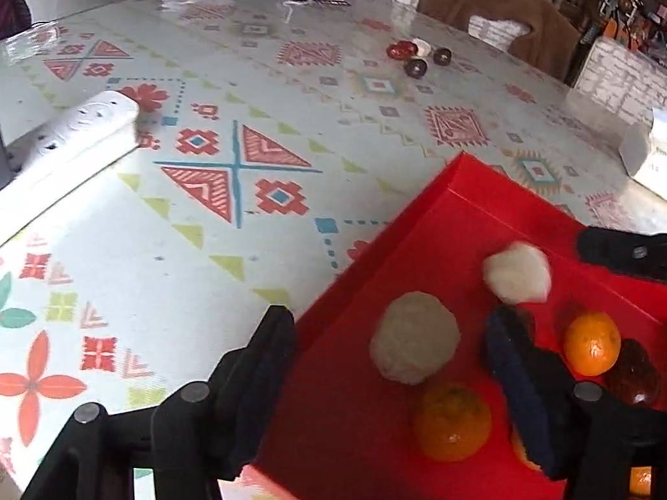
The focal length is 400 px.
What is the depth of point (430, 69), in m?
0.491
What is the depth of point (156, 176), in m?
0.215
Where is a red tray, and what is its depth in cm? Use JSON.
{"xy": [341, 453], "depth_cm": 13.5}
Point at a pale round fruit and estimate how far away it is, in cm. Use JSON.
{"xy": [416, 337], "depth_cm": 15.3}
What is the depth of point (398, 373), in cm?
15.4
